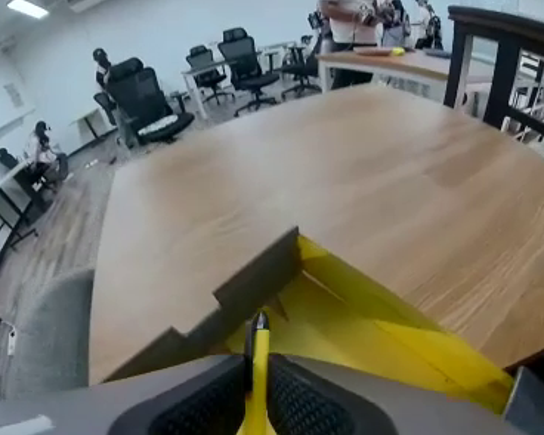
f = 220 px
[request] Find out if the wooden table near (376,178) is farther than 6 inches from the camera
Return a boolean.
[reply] true
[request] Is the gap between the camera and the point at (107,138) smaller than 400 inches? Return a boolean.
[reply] true
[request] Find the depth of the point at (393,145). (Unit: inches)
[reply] 13.8 inches
